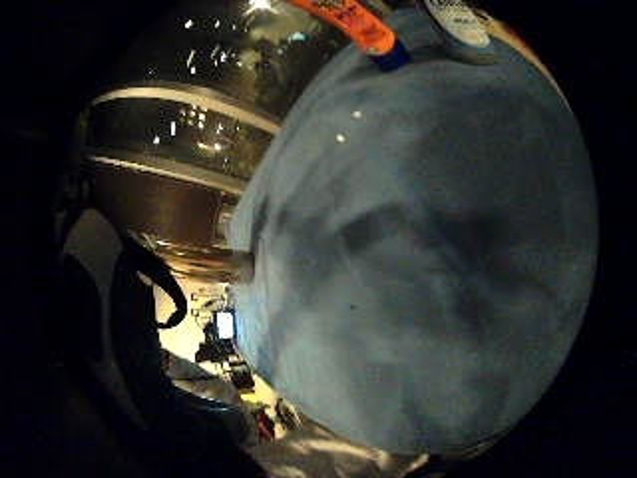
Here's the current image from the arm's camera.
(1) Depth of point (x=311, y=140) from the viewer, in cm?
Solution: ~23 centimeters
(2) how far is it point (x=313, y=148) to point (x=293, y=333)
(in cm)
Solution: ~28 centimeters
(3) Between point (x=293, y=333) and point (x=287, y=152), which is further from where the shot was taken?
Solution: point (x=287, y=152)
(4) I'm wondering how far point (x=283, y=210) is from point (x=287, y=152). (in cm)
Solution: ~13 centimeters
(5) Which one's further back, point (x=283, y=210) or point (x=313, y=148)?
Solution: point (x=283, y=210)
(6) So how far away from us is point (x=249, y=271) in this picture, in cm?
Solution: ~35 centimeters
